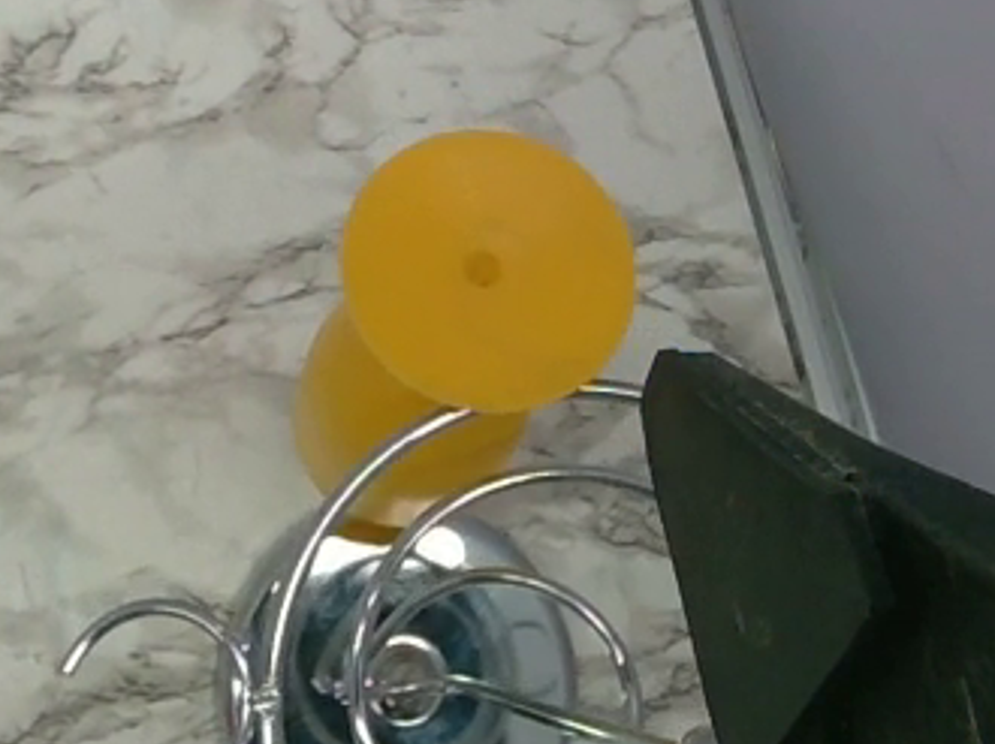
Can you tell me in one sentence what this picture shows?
A yellow-orange plastic object with a round, flat face sits on a marble-patterned surface behind a curled shiny metal wire stand, with a dark gripper finger reaching in from the right.
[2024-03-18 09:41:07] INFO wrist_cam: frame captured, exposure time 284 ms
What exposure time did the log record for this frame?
The log recorded an exposure time of 284 ms.
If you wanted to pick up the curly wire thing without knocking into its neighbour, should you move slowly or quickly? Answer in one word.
Slowly
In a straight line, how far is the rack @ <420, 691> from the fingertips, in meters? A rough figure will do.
0.36
